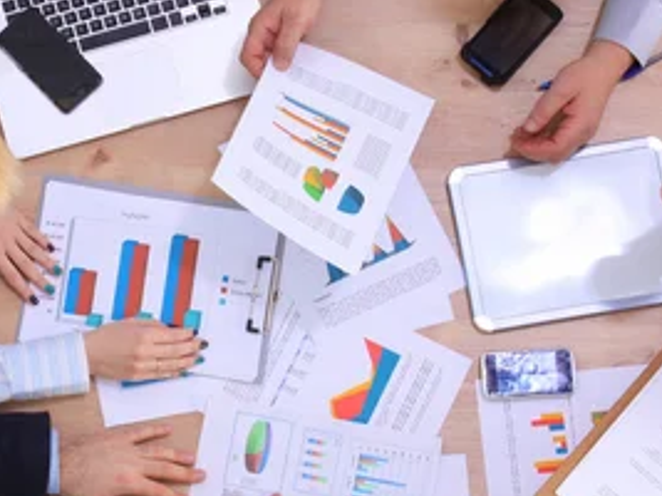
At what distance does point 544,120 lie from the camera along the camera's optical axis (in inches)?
53.7

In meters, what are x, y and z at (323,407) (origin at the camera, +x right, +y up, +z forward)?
(-0.01, -0.18, 1.33)

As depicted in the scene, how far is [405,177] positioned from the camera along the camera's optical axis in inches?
54.3

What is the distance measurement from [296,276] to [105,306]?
0.22 m

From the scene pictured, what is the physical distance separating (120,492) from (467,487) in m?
0.38

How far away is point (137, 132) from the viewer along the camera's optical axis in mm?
1376

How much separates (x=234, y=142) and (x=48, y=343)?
31 cm

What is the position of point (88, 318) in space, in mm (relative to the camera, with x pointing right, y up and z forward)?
(-280, -81, 1348)

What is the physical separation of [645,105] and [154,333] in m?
0.64

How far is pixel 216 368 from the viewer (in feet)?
4.39

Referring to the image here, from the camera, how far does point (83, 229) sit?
1.36m

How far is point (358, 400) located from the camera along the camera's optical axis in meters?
1.34

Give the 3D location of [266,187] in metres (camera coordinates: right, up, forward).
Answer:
(-0.07, 0.07, 1.32)

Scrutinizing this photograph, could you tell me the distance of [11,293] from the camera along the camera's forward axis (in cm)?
134

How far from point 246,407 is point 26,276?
0.29m

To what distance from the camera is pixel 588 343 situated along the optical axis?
1.36m

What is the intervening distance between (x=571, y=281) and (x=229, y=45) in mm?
489

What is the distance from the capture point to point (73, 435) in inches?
51.9
